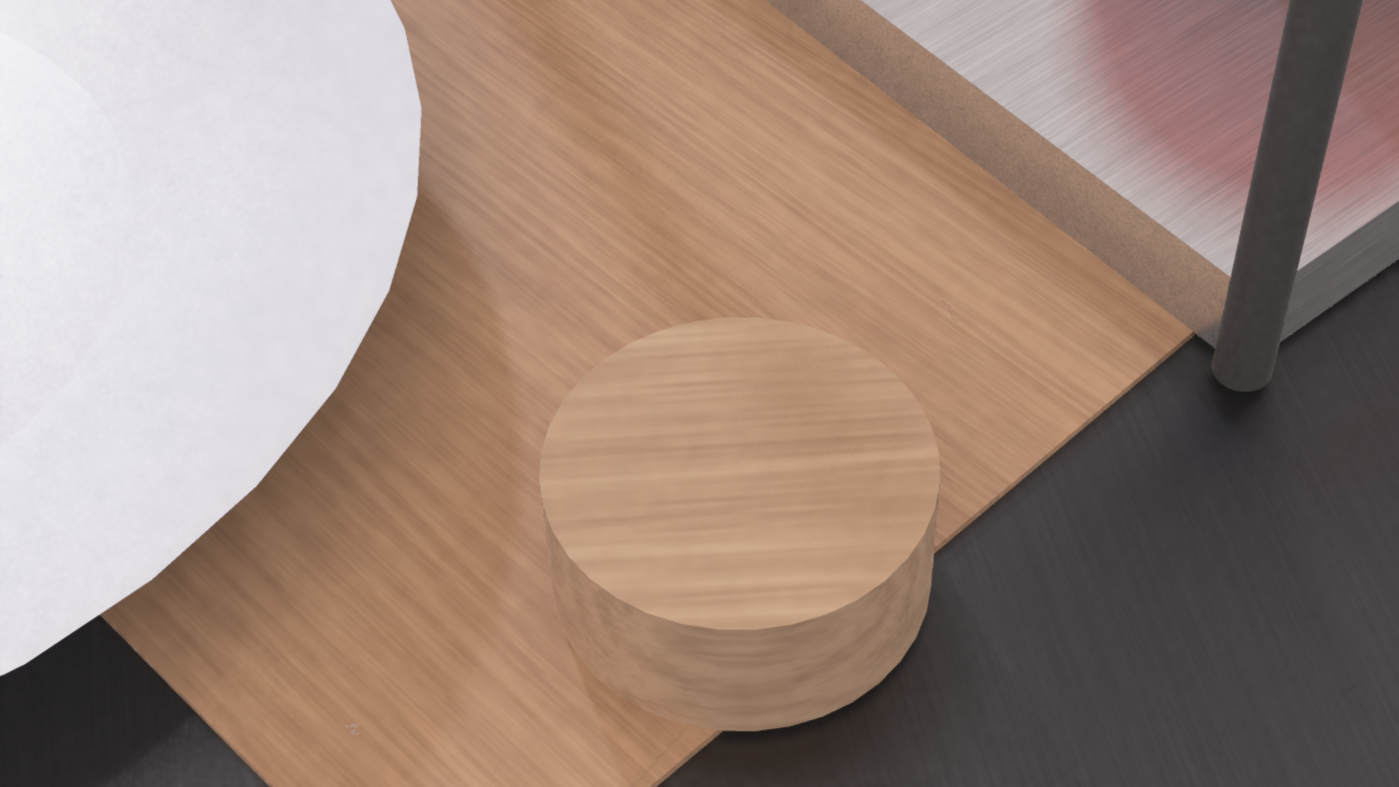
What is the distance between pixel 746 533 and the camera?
28.6 centimetres

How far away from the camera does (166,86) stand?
36.1 centimetres

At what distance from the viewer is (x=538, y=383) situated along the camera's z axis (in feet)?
1.086

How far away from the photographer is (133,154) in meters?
0.356

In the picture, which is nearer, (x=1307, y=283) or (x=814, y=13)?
(x=1307, y=283)

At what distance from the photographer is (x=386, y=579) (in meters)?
0.310

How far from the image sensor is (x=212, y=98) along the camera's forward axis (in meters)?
0.356

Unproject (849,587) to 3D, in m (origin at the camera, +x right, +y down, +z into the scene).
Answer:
(0.018, 0.023, 0.280)

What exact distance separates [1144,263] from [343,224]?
112 mm

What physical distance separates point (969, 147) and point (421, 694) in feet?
0.397

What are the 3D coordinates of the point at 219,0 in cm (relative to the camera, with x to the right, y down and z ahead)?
(-7.4, -6.0, 36.6)

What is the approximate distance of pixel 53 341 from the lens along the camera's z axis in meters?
0.333

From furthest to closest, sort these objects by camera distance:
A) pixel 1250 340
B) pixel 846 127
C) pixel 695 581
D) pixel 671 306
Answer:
pixel 846 127, pixel 671 306, pixel 1250 340, pixel 695 581

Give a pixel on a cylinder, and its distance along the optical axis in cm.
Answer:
(740, 521), 28.7 cm

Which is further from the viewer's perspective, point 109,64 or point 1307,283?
point 109,64

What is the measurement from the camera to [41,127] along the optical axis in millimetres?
361

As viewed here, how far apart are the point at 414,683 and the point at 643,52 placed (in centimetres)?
12.1

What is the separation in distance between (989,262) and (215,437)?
114 millimetres
